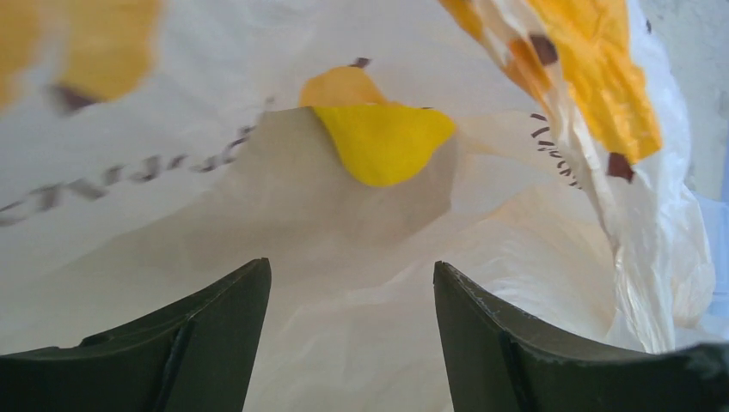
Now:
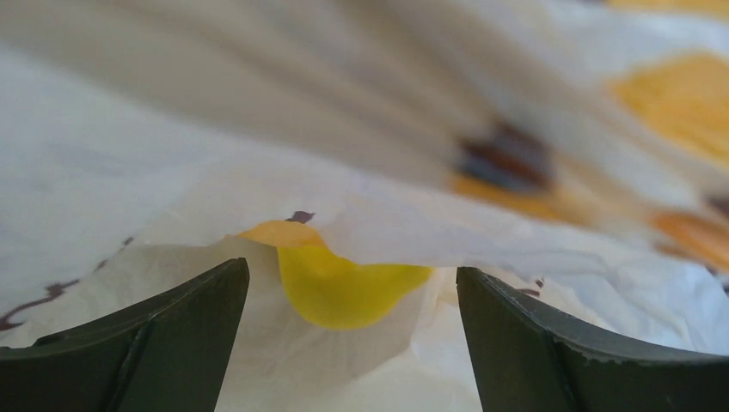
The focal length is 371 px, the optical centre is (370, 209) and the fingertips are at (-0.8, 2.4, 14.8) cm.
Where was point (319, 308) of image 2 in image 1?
[373, 171]
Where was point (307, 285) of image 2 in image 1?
[361, 152]
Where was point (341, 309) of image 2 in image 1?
[391, 169]
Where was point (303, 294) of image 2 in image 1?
[359, 161]
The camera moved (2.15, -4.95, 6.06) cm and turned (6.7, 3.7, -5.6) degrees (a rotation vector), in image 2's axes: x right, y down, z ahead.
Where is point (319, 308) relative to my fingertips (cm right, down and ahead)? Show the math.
Same point in image 1: (373, 171)
Lens distortion: small
Without the rotation = (373, 171) rotated by (-6.7, -3.7, 5.6) degrees = (351, 214)
Parallax in y = 214 - 308 = -94 px
Pixels from centre = 214 - 209 = 5 px
Depth = (focal length * move down - pixels from centre * move ahead) / parallax = (371 * (-4.95) - 5 * 6.06) / (-94) = (-1836.45 - 30.3) / (-94) = -1866.75 / (-94) = 19.9 cm
Right of the camera = (x - centre x) * depth / focal length = (319 - 370) * 19.9 / 371 = -2.7 cm
Down from the camera = (y - centre y) * depth / focal length = (308 - 209) * 19.9 / 371 = 5.3 cm
Offset = (right, down, depth) - fingertips = (-2.7, 5.3, 19.9) - (-0.8, 2.4, 14.8) = (-1.9, 2.9, 5.1) cm
Between the fingers? no
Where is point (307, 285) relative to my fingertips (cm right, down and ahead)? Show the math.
Same point in image 1: (361, 152)
Lens distortion: small
Without the rotation = (361, 152) rotated by (-6.7, -3.7, 5.6) degrees = (341, 194)
Parallax in y = 194 - 285 = -91 px
Pixels from centre = 194 - 209 = -15 px
Depth = (focal length * move down - pixels from centre * move ahead) / parallax = (371 * (-4.95) - (-15) * 6.06) / (-91) = (-1836.45 - (-90.9)) / (-91) = -1745.55 / (-91) = 19.2 cm
Right of the camera = (x - centre x) * depth / focal length = (307 - 370) * 19.2 / 371 = -3.3 cm
Down from the camera = (y - centre y) * depth / focal length = (285 - 209) * 19.2 / 371 = 3.9 cm
Offset = (right, down, depth) - fingertips = (-3.3, 3.9, 19.2) - (-0.8, 2.4, 14.8) = (-2.5, 1.5, 4.4) cm
Between the fingers? no
